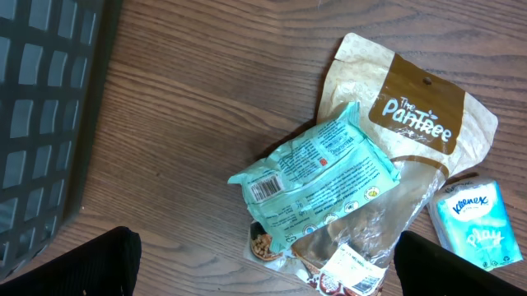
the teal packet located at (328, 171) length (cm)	11.4
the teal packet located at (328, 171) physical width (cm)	7.4
